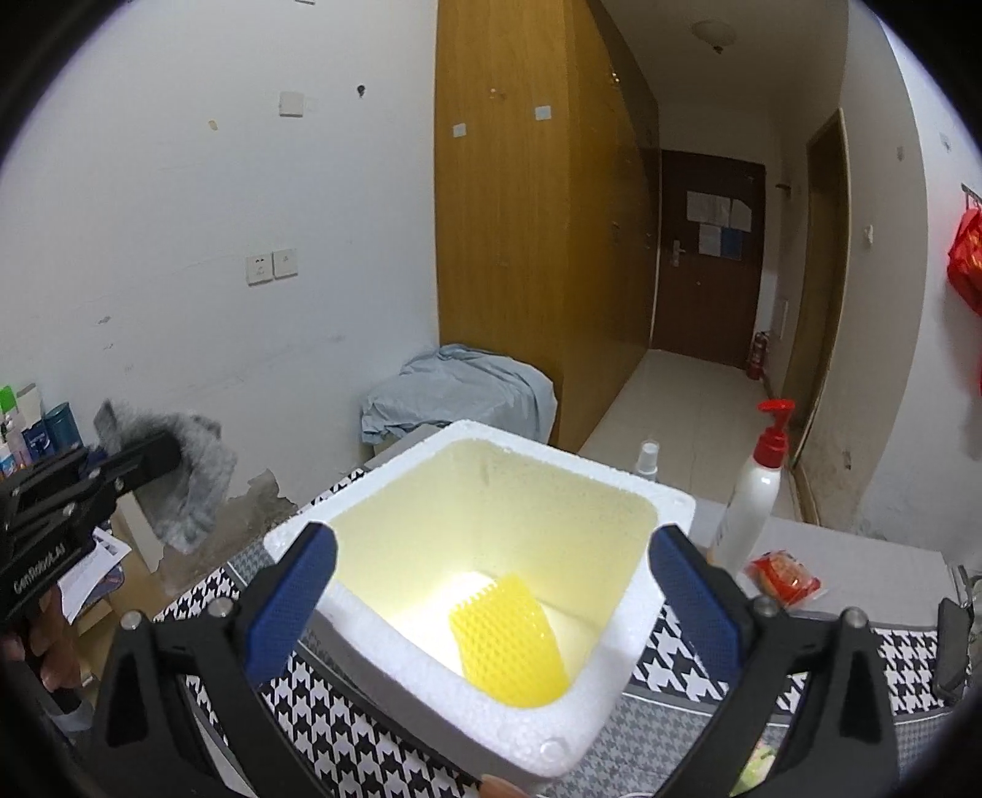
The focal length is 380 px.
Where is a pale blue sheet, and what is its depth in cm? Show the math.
Pixel: (461, 393)
Edge pixels: (359, 409), (553, 387)
Apparent size = sqrt((553 - 359)^2 + (409 - 387)^2) = 195 px
Actual size ≈ 72.3 cm
Depth = focal length * actual size / apparent size = 380 * 72.3 / 195 = 140.9 cm
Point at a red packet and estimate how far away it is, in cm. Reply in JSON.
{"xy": [783, 577], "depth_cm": 27.0}
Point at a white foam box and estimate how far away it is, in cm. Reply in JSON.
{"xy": [430, 670], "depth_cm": 11.2}
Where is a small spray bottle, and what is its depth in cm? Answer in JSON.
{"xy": [648, 461], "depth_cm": 31.3}
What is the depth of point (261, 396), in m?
0.979
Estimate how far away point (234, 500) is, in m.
0.939
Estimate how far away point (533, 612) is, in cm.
26.0
